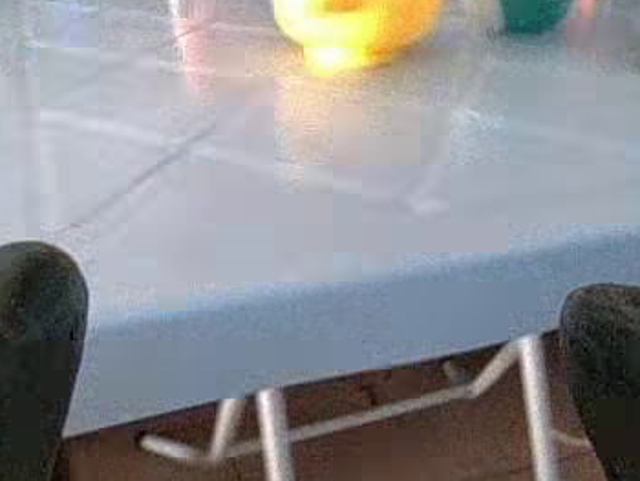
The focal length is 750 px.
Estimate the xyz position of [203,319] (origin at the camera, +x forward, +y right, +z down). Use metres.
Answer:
(0.226, -0.036, 0.024)

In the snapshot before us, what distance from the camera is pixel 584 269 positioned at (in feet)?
0.902

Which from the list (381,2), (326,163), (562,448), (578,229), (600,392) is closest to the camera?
(600,392)

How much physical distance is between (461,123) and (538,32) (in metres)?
0.191

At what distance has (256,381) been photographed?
0.241 m

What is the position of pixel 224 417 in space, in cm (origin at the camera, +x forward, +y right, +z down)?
(83.2, -11.0, 20.2)

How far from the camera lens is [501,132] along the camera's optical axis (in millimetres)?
358

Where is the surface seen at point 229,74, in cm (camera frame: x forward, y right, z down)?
(43.8, -5.4, -9.9)

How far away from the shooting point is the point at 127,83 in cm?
42.1

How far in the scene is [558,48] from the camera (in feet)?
1.614

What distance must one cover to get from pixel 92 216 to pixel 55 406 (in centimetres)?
19.2

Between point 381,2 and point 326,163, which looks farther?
point 381,2

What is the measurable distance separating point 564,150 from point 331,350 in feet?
0.524

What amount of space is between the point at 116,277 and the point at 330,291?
2.70 inches

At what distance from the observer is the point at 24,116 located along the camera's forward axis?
1.219 ft

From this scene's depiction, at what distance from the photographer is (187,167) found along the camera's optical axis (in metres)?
0.313

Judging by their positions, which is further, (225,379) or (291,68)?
(291,68)

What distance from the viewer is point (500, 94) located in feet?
1.339

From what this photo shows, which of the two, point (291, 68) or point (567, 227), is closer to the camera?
point (567, 227)

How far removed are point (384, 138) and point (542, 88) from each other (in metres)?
0.123

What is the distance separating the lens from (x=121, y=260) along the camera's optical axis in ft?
0.796

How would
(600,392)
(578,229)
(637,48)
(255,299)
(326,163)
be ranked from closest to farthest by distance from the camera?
(600,392)
(255,299)
(578,229)
(326,163)
(637,48)

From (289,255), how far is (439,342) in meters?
0.063
